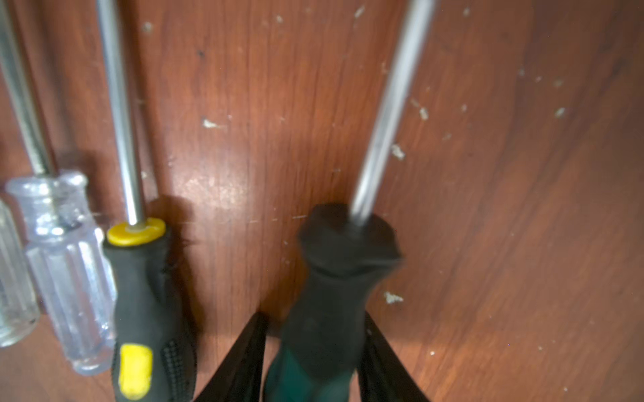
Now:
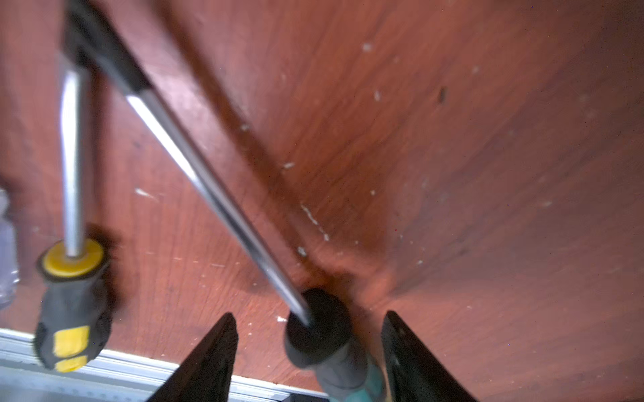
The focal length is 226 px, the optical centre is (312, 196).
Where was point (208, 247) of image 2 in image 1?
[285, 186]
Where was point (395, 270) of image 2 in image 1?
[529, 148]
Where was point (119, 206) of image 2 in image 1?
[189, 152]
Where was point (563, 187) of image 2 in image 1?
out of view
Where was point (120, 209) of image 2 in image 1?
[190, 157]
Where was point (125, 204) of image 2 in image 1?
[195, 147]
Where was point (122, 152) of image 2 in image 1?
[189, 66]
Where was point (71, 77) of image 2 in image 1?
out of view
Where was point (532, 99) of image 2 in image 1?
out of view
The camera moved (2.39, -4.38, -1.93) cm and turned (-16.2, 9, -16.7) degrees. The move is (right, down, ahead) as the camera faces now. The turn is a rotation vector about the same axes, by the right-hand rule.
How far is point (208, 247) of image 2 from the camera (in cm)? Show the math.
In image 1: (285, 186)
Lens distortion: small
With the camera's turn undone = (285, 186) rotated by (16.2, -9, 16.7) degrees = (260, 105)
Disparity in y = 105 - 247 = -142 px
Pixels from centre = 105 - 196 = -91 px
Depth = (focal length × move down - pixels from centre × move ahead) / disparity = (226 × (-4.38) - (-91) × (-1.93)) / (-142) = (-989.88 - 175.63) / (-142) = -1165.51 / (-142) = 8.2 cm
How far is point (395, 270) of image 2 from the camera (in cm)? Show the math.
In image 1: (529, 148)
Lens distortion: small
With the camera's turn undone = (529, 148) rotated by (16.2, -9, 16.7) degrees = (492, 145)
Disparity in y = 145 - 270 = -125 px
Pixels from centre = 145 - 196 = -51 px
Depth = (focal length × move down - pixels from centre × move ahead) / disparity = (226 × (-4.38) - (-51) × (-1.93)) / (-125) = (-989.88 - 98.43) / (-125) = -1088.31 / (-125) = 8.7 cm
